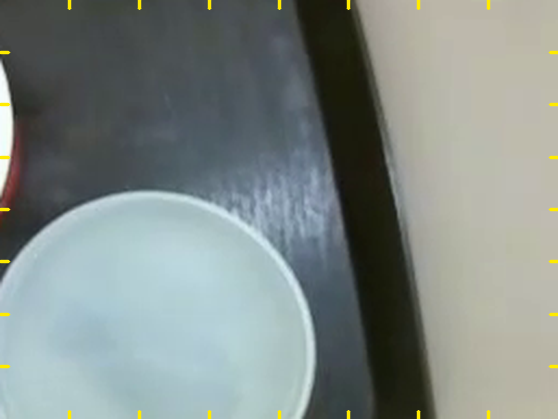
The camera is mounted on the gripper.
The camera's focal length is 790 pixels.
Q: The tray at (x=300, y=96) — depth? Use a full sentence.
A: The depth of the tray at (x=300, y=96) is 31.9 cm.
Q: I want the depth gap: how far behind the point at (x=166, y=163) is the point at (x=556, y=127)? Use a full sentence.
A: The point at (x=556, y=127) sits deeper in the scene than the point at (x=166, y=163), by 5.7 cm.
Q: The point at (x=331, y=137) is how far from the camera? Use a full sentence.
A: In camera coordinates, the point at (x=331, y=137) has a depth of 32.1 cm.
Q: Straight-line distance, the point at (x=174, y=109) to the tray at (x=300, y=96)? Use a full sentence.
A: The vector from the point at (x=174, y=109) to the tray at (x=300, y=96) has a length of 5.1 cm.
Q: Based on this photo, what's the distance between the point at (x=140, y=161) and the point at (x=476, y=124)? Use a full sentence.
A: The vector from the point at (x=140, y=161) to the point at (x=476, y=124) has a length of 15.4 cm.
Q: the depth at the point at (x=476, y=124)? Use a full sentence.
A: The depth of the point at (x=476, y=124) is 35.5 cm.
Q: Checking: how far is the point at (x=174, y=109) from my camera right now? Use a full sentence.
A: The z-distance from the camera to the point at (x=174, y=109) is 31.0 cm.
